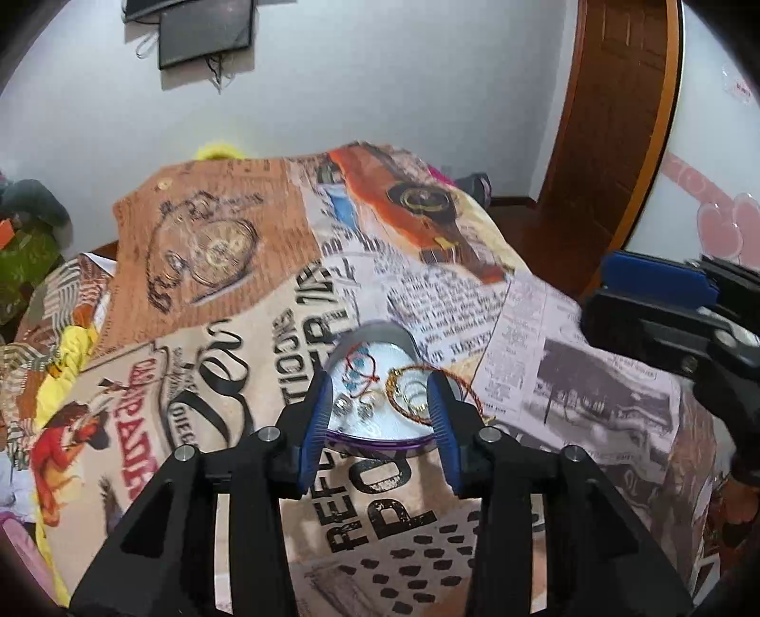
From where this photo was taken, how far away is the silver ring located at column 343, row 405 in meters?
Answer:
0.179 metres
